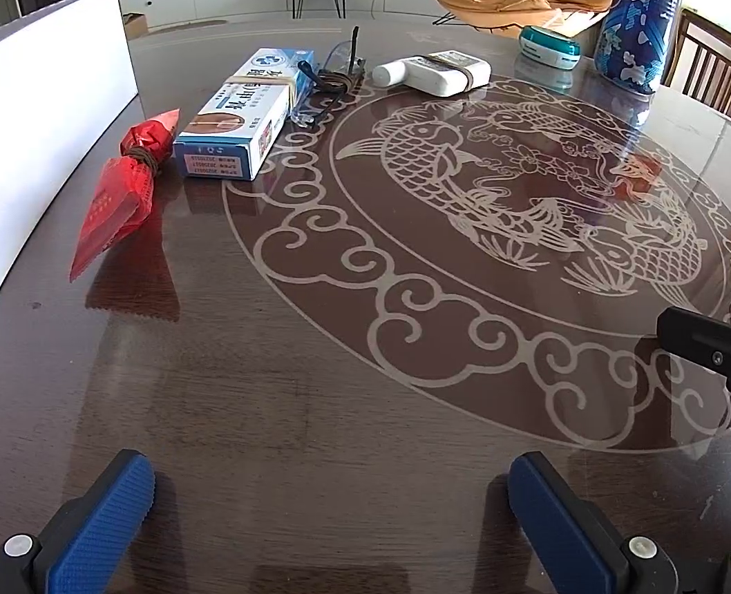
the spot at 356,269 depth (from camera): 16 centimeters.
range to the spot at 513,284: 17 centimeters.
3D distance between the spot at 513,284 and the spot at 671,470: 10 centimeters.
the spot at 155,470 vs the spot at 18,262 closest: The spot at 155,470.
